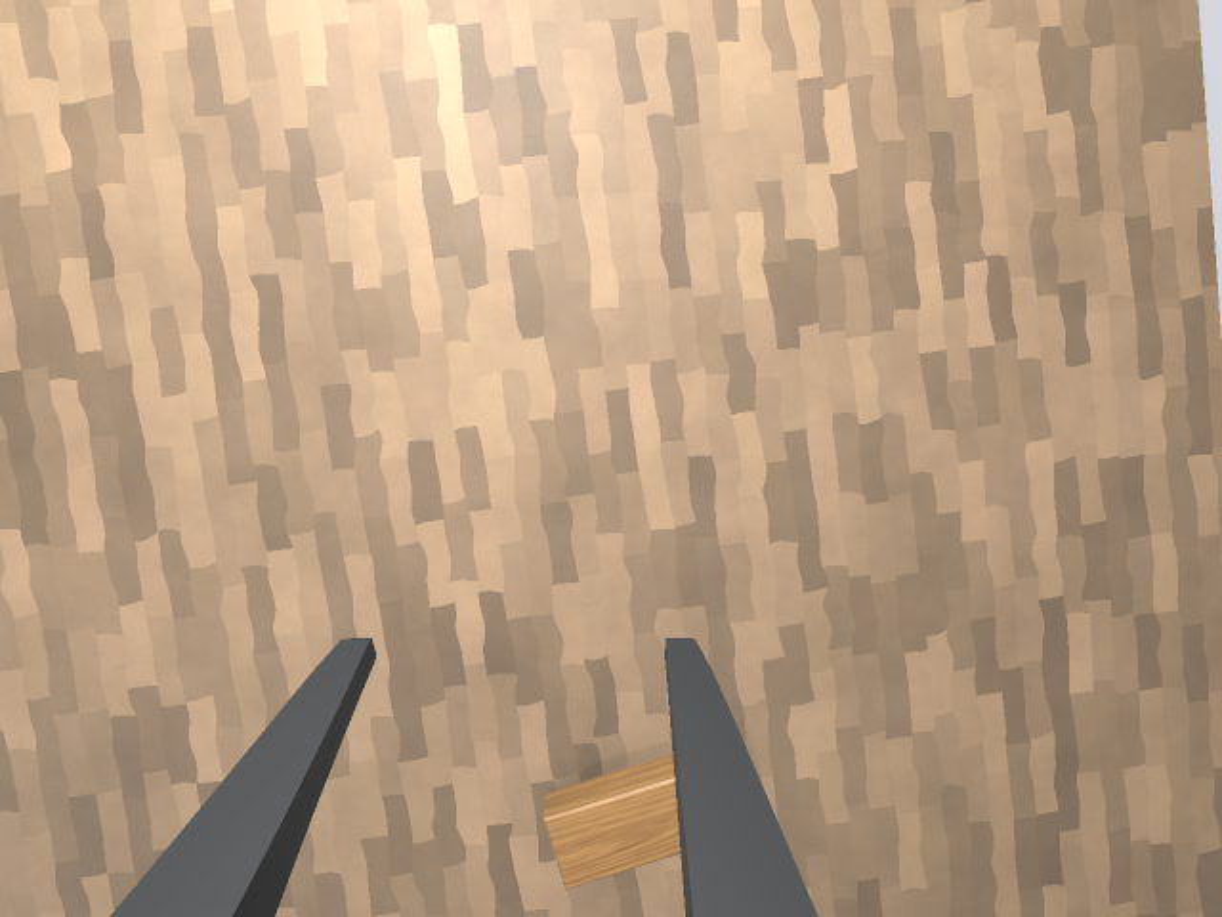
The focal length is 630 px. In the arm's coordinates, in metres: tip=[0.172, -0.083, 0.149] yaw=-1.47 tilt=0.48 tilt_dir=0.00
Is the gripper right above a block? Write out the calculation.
Block: pixel (613, 822)
Spot straight below the gripper: (551, 534)
Gap right in the picture ≈ 0.028 m
Gap up in the picture ≈ -0.127 m
Picture right, in the arm's axes = (cos(yaw), sin(yaw)) = (cos(-1.47), sin(-1.47)) = (0.101, -0.995)
Picture up, in the arm's axes = (-sin(yaw), cos(yaw)) = (0.995, 0.101)
Move = gap right × picture right + gap up × picture up = 0.028 × (0.101, -0.995) + (-0.127) × (0.995, 0.101) = (-0.124, -0.041) m
New position = tip + move = (0.172, -0.083) + (-0.124, -0.041) = (0.048, -0.124) m
Length of the move = √((-0.124)² + (-0.041)²) = 0.131 m
Lined up (within 0.02 m)? 0.131 ≥ 0.02, so no
